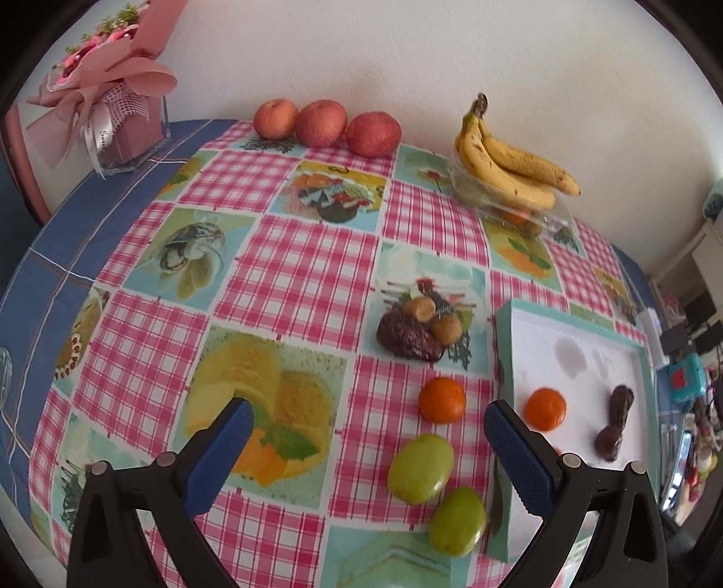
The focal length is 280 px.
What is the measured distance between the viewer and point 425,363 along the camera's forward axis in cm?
22.1

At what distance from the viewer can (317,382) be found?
19.8 cm

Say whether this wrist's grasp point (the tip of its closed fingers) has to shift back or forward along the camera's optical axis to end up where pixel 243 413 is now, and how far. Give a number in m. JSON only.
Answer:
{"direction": "back", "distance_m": 0.037}

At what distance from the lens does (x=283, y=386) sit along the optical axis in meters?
0.192

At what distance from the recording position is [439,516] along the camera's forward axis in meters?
0.145

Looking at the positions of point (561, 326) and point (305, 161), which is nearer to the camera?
point (561, 326)

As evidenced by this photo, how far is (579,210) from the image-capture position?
412 mm

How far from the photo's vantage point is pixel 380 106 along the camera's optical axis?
1.158ft

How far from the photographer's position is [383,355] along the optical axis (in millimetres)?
218

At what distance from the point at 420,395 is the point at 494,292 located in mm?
150

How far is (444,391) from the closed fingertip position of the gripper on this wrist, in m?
0.076

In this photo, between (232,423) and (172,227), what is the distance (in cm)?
26.3

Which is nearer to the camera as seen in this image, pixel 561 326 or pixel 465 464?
pixel 465 464

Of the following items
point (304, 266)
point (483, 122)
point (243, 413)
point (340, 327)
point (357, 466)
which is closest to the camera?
point (243, 413)

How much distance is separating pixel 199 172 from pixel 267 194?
0.400 feet

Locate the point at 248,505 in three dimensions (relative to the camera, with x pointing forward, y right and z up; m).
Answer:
(0.144, -0.080, -0.126)

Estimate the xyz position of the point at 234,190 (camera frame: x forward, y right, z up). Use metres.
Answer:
(0.273, -0.154, 0.150)

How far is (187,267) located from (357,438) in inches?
8.41

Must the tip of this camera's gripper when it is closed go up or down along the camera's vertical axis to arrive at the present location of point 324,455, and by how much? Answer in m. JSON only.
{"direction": "down", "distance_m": 0.059}

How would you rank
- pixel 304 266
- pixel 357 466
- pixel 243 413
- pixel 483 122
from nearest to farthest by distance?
pixel 243 413 → pixel 357 466 → pixel 304 266 → pixel 483 122

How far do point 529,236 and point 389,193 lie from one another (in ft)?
0.694

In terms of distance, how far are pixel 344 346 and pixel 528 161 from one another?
0.341m

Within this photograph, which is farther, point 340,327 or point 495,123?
point 495,123

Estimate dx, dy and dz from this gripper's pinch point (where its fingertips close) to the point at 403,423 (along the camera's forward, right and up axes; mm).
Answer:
(64, 28, -43)

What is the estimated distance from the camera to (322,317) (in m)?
0.223

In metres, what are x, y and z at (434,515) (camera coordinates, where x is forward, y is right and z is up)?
(0.150, 0.046, -0.134)

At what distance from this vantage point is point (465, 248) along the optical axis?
285mm
